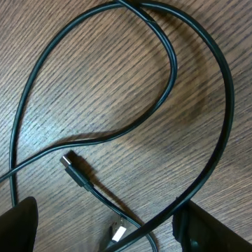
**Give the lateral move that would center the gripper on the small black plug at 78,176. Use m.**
0.020 m left

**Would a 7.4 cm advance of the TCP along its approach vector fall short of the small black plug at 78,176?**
no

